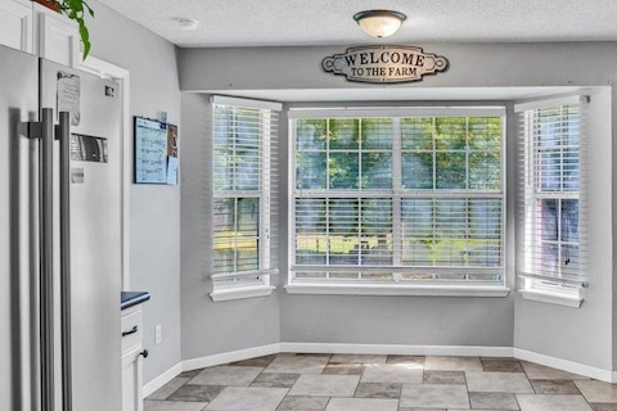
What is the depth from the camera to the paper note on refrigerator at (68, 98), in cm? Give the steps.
Edges: (72, 73), (72, 125)
Actual size across the line of sight ~ 16.5 cm
Apparent size = 125 - 73 = 52 px
Focal length ~ 610 px
Distance = focal length * actual size / apparent size = 610 * 16.5 / 52 = 193.6 cm
